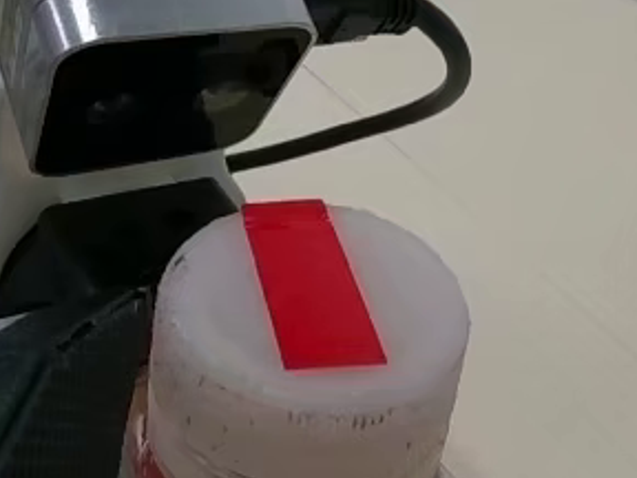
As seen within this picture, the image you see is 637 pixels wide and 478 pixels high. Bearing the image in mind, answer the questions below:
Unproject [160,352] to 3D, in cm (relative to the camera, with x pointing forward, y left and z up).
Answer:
(10.8, 1.9, -1.4)

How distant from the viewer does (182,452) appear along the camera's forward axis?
0.352ft

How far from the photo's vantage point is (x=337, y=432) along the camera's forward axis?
9.9cm

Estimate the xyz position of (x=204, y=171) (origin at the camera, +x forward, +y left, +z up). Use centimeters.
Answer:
(17.2, 2.2, 1.3)

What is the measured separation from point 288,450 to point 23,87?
2.67 inches

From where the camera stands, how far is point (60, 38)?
0.117 m

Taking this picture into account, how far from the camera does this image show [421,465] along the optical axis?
4.32 inches

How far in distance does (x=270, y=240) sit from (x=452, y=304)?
1.05 inches

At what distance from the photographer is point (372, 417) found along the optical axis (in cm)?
9.9

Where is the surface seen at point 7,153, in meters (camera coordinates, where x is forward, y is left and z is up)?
(0.152, 0.053, 0.015)

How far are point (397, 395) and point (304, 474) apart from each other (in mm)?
14

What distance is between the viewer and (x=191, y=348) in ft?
0.338

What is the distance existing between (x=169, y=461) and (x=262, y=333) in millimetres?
22

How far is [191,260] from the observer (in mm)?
117

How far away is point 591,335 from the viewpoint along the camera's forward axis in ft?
1.227

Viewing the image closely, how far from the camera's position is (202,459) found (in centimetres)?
10.6
